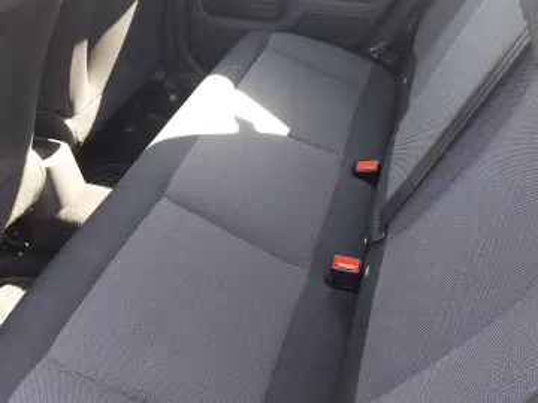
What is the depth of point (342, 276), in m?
0.762
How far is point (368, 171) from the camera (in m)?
0.986
